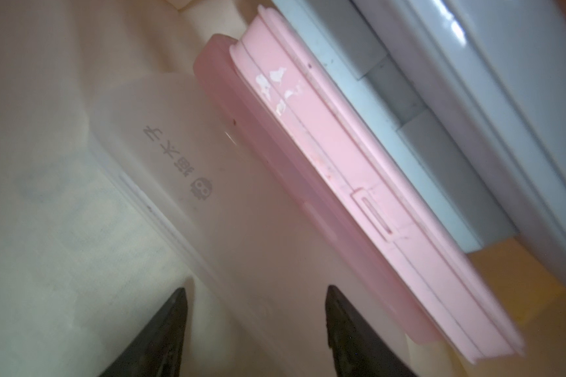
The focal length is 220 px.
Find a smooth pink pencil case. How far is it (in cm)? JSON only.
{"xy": [260, 73], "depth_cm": 9.9}
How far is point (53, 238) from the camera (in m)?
0.08
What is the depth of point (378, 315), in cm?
13.4
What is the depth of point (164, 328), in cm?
7.3
